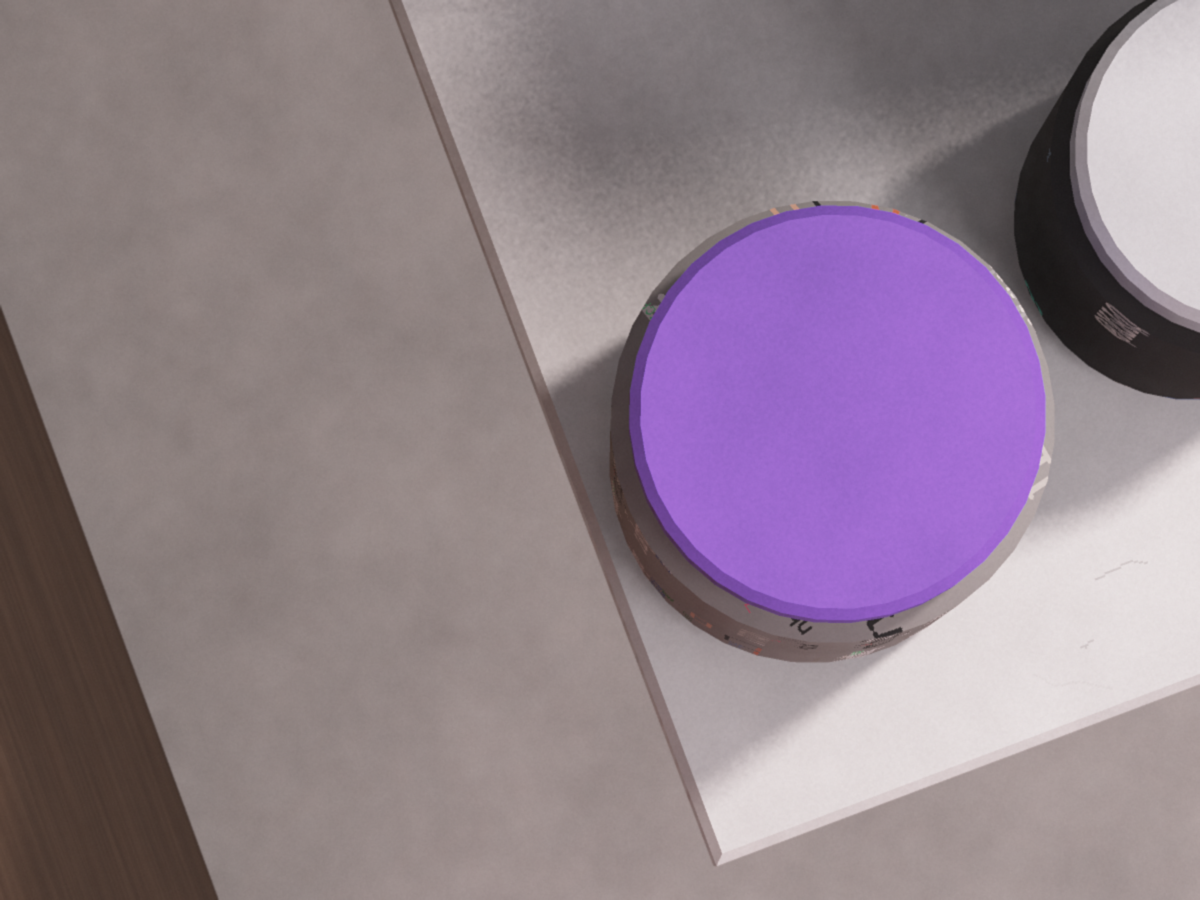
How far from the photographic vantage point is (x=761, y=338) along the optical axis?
0.901 meters

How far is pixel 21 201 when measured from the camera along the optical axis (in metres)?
1.846

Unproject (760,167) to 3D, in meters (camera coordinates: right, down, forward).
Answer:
(0.033, -0.058, 1.022)

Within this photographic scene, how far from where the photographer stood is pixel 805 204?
3.027 feet

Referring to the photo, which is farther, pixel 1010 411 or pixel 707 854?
pixel 707 854

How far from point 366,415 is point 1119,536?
847 millimetres

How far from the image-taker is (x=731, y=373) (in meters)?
0.900

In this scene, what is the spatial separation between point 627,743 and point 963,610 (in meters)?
0.821

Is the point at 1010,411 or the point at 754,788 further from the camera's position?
the point at 754,788

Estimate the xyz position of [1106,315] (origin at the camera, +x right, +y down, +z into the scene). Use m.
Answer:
(0.096, -0.026, 0.945)

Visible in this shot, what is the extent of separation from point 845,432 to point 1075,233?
66 mm

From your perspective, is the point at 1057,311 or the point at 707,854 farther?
the point at 707,854

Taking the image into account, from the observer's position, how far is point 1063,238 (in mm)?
935

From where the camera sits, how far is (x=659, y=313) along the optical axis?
0.902 meters

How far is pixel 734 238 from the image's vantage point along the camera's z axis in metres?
0.903

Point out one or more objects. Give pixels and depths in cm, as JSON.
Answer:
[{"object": "jar", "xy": [828, 430], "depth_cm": 90.0}]

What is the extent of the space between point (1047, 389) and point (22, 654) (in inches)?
22.77

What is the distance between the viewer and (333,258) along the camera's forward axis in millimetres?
1844
